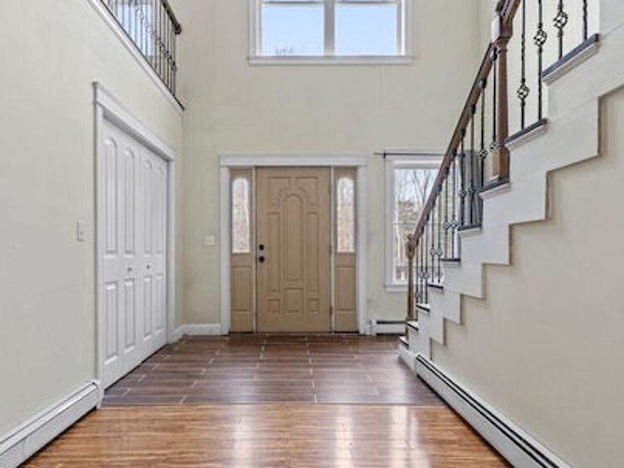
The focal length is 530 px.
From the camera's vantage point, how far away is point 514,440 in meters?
2.36

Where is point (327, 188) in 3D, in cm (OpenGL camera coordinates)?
(17, 53, -625)

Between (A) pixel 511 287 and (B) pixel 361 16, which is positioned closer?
(A) pixel 511 287

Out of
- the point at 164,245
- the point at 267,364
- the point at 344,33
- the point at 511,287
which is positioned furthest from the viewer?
the point at 344,33

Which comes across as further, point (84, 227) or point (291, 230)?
point (291, 230)

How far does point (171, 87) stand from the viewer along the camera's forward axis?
19.3 ft

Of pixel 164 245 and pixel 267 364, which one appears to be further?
pixel 164 245

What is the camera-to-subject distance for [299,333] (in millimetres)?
6178

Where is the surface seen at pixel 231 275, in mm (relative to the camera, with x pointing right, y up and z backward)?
(-958, -488, -6177)

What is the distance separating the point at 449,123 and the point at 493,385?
4.10 meters

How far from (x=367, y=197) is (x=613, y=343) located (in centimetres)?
454

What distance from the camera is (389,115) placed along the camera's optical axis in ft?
20.5

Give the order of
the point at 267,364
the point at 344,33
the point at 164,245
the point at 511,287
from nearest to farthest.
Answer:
the point at 511,287, the point at 267,364, the point at 164,245, the point at 344,33

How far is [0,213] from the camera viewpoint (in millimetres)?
2275

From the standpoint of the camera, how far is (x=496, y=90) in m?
2.88

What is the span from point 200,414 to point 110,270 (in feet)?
4.35

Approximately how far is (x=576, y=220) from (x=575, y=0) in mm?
3236

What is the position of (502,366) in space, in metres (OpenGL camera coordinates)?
(0.95, -0.66, -2.64)

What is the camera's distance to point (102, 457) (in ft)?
8.01

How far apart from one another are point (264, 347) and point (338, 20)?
3.92m

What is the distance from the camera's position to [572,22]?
175 inches

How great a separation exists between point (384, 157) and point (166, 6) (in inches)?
113

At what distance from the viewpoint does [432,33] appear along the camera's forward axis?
6302 millimetres
